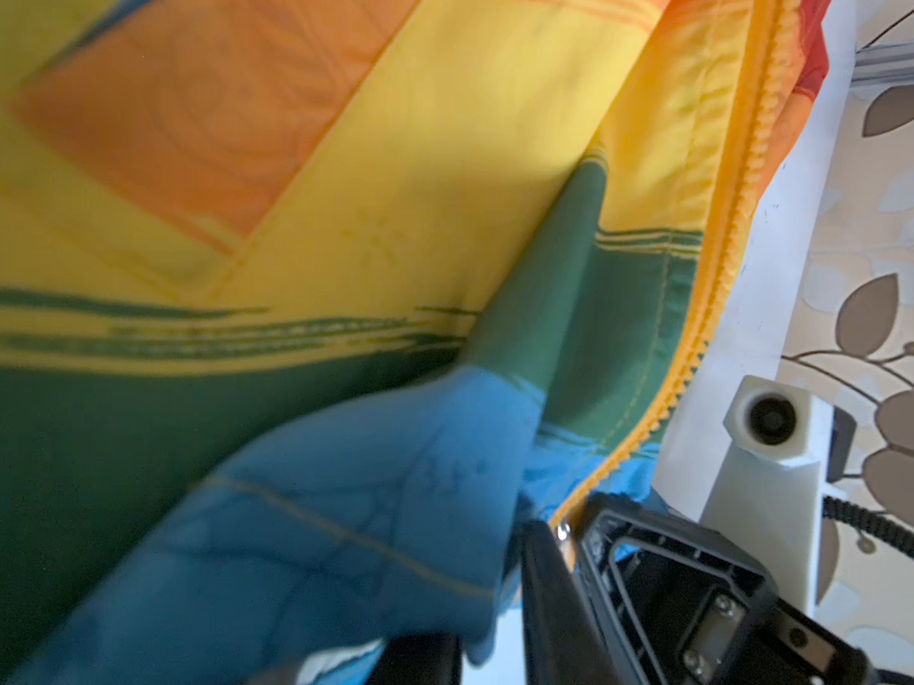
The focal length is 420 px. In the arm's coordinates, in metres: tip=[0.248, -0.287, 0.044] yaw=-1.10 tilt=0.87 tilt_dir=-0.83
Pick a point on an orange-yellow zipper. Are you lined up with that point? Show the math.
Orange-yellow zipper: at (777, 14)
Spot straight below the gripper: (415, 494)
Error right in the picture ≈ 0.073 m
Error up in the picture ≈ 0.111 m
Picture right, in the arm's axes = (cos(yaw), sin(yaw)) = (cos(-1.10), sin(-1.10)) = (0.454, -0.891)
Picture up, in the arm's axes = (-sin(yaw), cos(yaw)) = (0.891, 0.454)
Move = error right × picture right + error up × picture up = 0.073 × (0.454, -0.891) + 0.111 × (0.891, 0.454) = (0.132, -0.015) m
New position = tip + move = (0.248, -0.287) + (0.132, -0.015) = (0.380, -0.302) m
Length of the move = √(0.132² + (-0.015)²) = 0.133 m
Lined up (within 0.02 m)? 0.133 ≥ 0.02, so no
